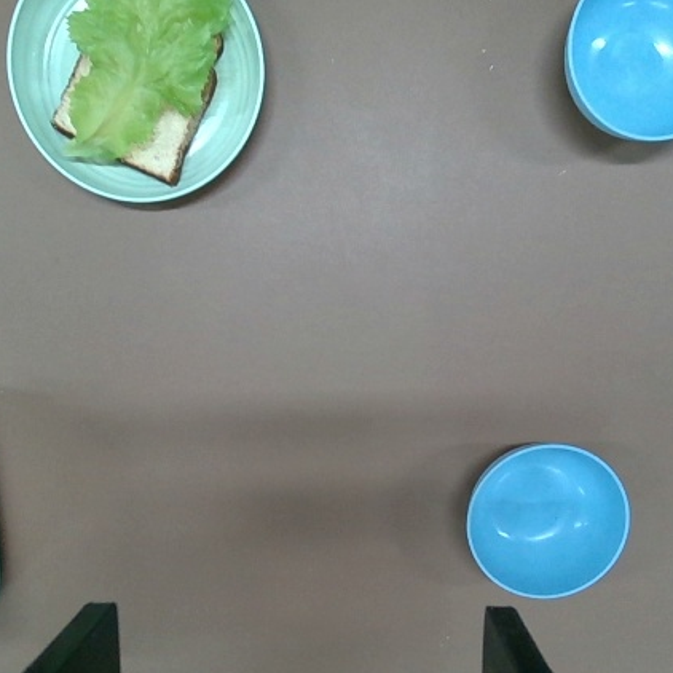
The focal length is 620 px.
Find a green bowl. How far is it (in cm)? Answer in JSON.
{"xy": [42, 51], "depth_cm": 48.4}
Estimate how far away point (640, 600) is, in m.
0.574
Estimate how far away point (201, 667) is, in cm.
58.9
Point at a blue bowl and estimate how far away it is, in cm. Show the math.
Pixel: (549, 507)
Opposite edges: (468, 520), (629, 520)
Span in pixels = 629 - 468 = 161 px
Actual span ≈ 13.2 cm
Depth = focal length · actual span / span in pixels = 620 · 13.2 / 161 = 50.8 cm
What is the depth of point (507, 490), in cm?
54.9
